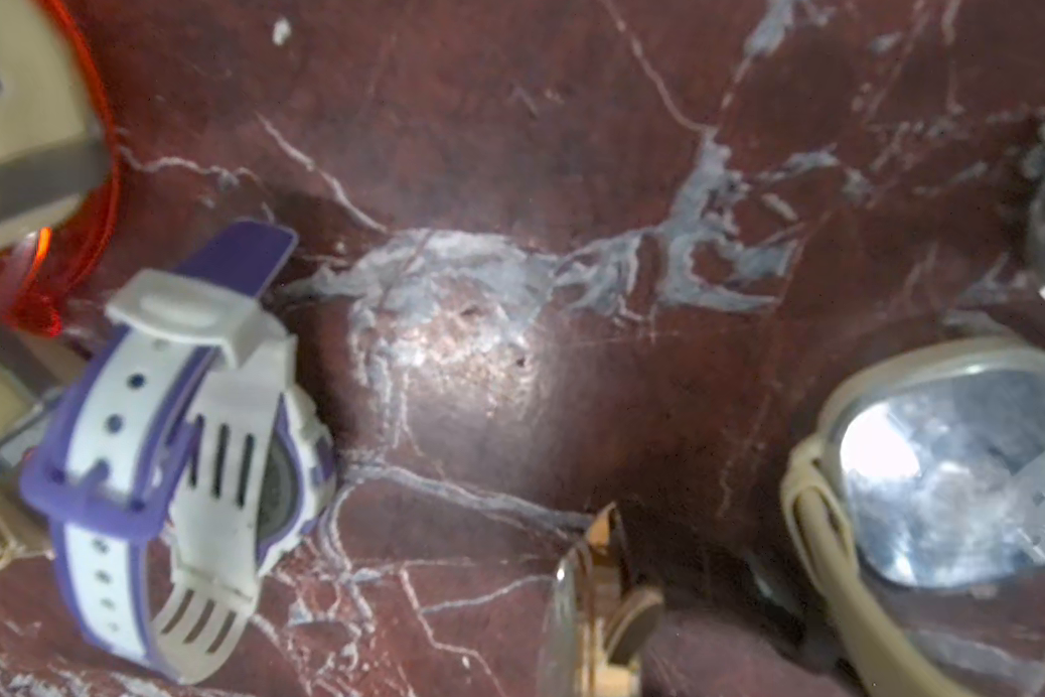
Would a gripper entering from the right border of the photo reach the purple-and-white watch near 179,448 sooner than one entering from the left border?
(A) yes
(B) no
(B) no
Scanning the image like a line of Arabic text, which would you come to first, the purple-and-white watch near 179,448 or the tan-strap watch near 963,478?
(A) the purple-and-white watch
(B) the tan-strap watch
(B) the tan-strap watch
